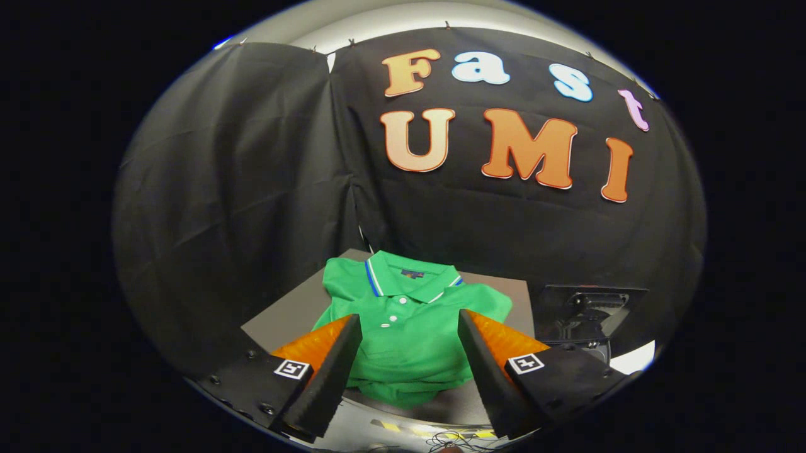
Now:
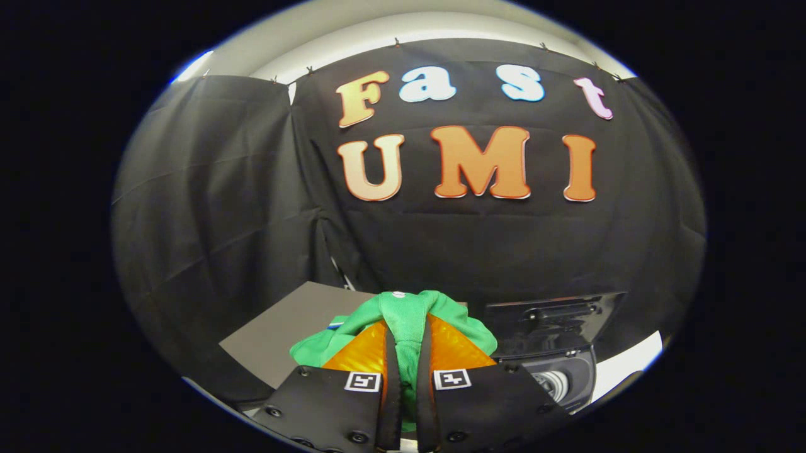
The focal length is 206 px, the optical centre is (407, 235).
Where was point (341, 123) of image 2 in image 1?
[387, 92]
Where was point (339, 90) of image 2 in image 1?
[385, 62]
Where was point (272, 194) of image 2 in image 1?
[305, 156]
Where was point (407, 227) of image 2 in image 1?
[445, 203]
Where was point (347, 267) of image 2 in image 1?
[373, 237]
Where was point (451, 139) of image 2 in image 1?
[503, 122]
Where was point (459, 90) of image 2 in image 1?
[513, 78]
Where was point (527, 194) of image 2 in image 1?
[569, 185]
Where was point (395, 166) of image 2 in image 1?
[443, 139]
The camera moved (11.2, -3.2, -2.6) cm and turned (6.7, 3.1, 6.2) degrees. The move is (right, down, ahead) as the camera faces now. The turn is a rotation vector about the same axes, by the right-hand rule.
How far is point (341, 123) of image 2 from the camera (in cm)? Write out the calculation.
In image 1: (387, 92)
Lens distortion: too large to triangulate
Estimated depth ~ 84.8 cm
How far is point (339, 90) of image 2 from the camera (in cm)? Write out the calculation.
In image 1: (385, 62)
Lens distortion: too large to triangulate
Estimated depth ~ 78.1 cm
